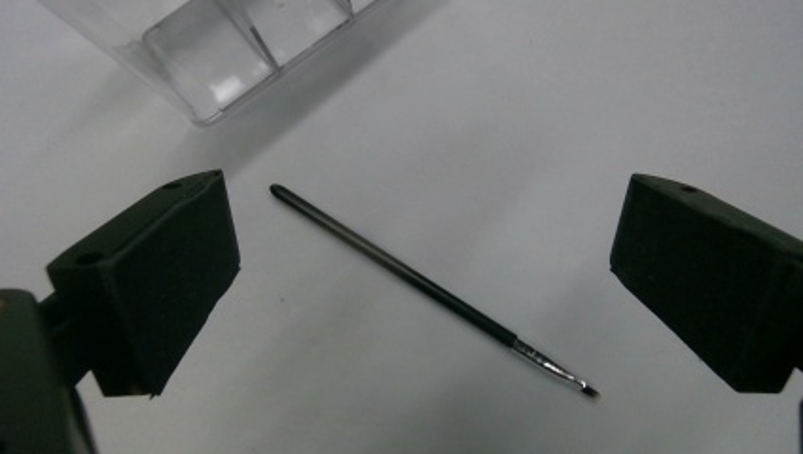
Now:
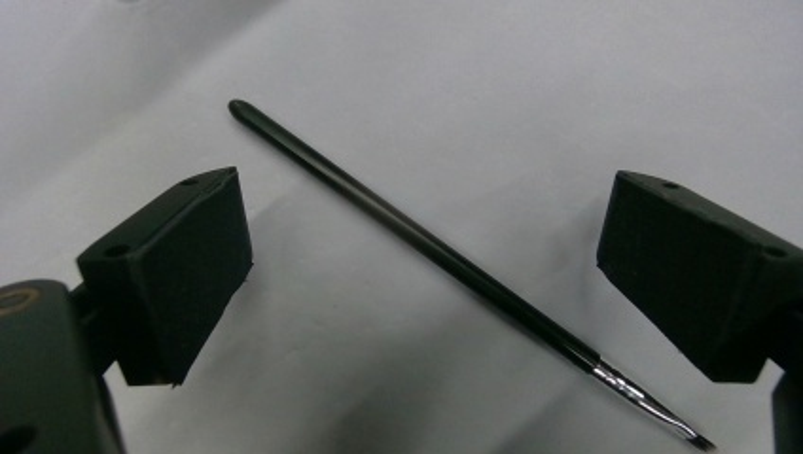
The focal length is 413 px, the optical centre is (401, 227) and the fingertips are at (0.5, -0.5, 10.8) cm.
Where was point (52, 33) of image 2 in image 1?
[157, 151]
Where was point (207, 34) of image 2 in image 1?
[255, 144]
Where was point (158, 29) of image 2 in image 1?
[224, 143]
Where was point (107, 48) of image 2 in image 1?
[191, 157]
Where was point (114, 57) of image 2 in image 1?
[196, 163]
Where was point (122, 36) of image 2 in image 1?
[201, 149]
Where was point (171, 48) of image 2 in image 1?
[232, 155]
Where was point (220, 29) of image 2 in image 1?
[264, 140]
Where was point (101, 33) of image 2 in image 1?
[187, 148]
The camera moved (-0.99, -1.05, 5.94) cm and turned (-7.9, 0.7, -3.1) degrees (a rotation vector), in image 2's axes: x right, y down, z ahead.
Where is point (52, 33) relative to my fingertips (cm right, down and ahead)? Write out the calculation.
Match in image 1: (157, 151)
Lens distortion: small
With the camera's turn undone = (157, 151) rotated by (7.9, -0.7, 3.1) degrees = (147, 75)
Disparity in x = 147 - 52 = 95 px
Pixels from centre = 147 - 401 = -254 px
Depth = (focal length * move right - pixels from centre * move ahead) / disparity = (413 * (-0.99) - (-254) * 5.94) / 95 = (-408.87 - (-1508.76)) / 95 = 1099.89 / 95 = 11.6 cm
Right of the camera = (x - centre x) * depth / focal length = (52 - 401) * 11.6 / 413 = -9.8 cm
Down from the camera = (y - centre y) * depth / focal length = (33 - 227) * 11.6 / 413 = -5.4 cm
From the fingertips = (right, down, depth) - fingertips = (-9.8, -5.4, 11.6) - (0.5, -0.5, 10.8) = (-10.3, -4.9, 0.8) cm
Would the fingertips close on that exact spot? no
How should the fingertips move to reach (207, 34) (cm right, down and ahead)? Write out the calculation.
Match in image 1: (255, 144)
Lens distortion: small
With the camera's turn undone = (255, 144) rotated by (7.9, -0.7, 3.1) degrees = (250, 74)
Disparity in x = 250 - 207 = 43 px
Pixels from centre = 250 - 401 = -151 px
Depth = (focal length * move right - pixels from centre * move ahead) / disparity = (413 * (-0.99) - (-151) * 5.94) / 43 = (-408.87 - (-896.94)) / 43 = 488.07 / 43 = 11.4 cm
Right of the camera = (x - centre x) * depth / focal length = (207 - 401) * 11.4 / 413 = -5.4 cm
Down from the camera = (y - centre y) * depth / focal length = (34 - 227) * 11.4 / 413 = -5.3 cm
From the fingertips = (right, down, depth) - fingertips = (-5.4, -5.3, 11.4) - (0.5, -0.5, 10.8) = (-5.9, -4.8, 0.6) cm
Would the fingertips close on that exact spot? no
